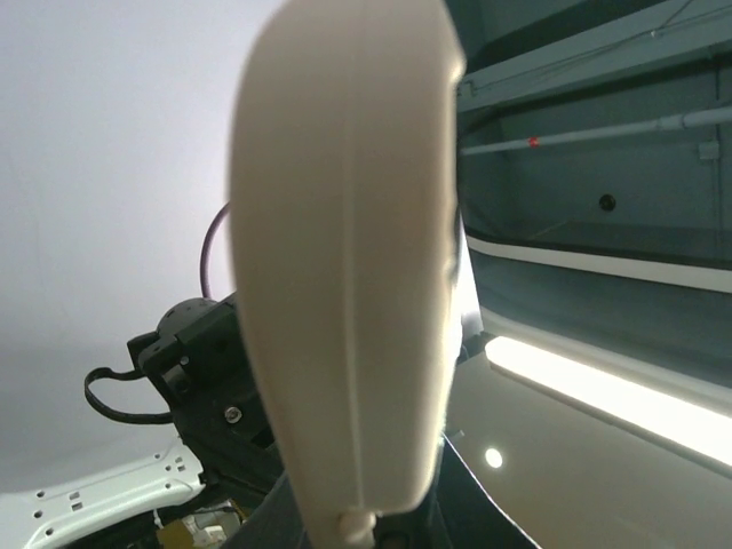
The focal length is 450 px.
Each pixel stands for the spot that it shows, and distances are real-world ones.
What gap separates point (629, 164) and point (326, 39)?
9.196ft

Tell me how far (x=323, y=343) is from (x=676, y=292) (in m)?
2.86

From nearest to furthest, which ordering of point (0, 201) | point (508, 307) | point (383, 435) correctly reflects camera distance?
point (383, 435) < point (0, 201) < point (508, 307)

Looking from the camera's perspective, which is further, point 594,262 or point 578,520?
point 594,262

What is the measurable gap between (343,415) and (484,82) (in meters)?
2.99

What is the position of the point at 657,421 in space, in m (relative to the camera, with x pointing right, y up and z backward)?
(0.396, -0.197, -0.612)

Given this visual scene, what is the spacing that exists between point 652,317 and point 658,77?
1283mm

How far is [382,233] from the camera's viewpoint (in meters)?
0.06

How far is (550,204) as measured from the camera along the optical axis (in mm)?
2973

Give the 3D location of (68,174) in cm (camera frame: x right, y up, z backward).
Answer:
(-42.4, 14.6, -62.1)

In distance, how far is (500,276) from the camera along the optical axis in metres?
3.45

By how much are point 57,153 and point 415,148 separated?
0.72 meters

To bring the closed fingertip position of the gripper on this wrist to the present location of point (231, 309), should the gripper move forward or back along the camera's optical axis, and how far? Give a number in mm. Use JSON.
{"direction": "forward", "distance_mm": 118}

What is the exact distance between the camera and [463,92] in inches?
113.35

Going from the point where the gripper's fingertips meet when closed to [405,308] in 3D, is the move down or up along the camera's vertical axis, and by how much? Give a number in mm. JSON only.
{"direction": "up", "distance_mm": 31}

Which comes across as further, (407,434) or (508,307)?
(508,307)

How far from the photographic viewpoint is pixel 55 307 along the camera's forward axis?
633 mm

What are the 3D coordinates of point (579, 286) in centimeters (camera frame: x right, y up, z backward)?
(135.3, -5.2, -289.2)

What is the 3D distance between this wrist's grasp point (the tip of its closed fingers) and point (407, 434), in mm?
34

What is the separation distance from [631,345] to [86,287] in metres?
2.89

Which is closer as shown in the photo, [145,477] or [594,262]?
[145,477]

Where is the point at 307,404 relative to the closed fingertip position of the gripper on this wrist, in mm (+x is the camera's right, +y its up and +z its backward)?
(-9, 17, 33)

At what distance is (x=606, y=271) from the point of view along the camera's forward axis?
87.45 inches

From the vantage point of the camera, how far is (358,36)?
63mm

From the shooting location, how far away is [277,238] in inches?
2.39

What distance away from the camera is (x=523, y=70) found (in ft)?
8.05

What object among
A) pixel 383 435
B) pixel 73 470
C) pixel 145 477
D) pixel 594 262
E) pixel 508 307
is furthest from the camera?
pixel 508 307
